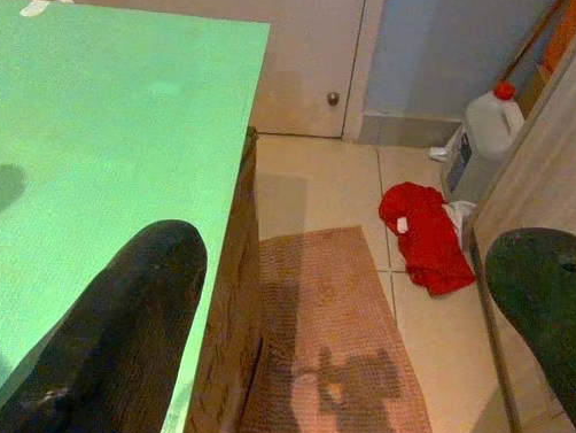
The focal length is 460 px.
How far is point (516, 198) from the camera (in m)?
0.747
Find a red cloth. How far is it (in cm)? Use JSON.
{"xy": [436, 263], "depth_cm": 91.3}
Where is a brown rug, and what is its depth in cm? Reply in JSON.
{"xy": [334, 422], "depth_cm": 77.3}
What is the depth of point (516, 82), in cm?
95.9
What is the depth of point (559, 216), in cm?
62.9
